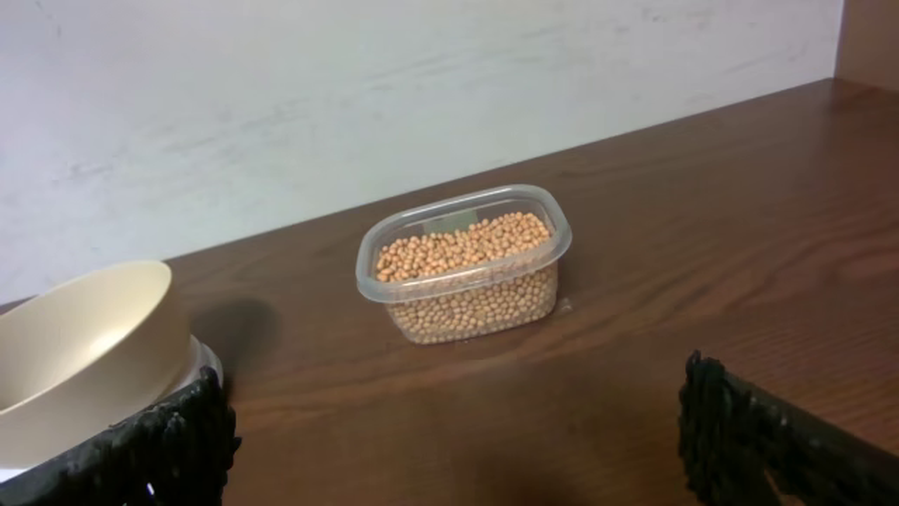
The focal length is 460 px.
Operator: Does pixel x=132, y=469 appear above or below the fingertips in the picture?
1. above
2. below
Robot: 2. below
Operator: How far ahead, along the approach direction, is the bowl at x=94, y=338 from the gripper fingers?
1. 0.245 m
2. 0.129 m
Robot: 1. 0.245 m
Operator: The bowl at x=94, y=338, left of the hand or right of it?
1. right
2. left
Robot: 2. left
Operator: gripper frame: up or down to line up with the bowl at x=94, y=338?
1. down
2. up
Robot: 1. down
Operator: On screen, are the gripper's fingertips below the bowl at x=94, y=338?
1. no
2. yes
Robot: 2. yes
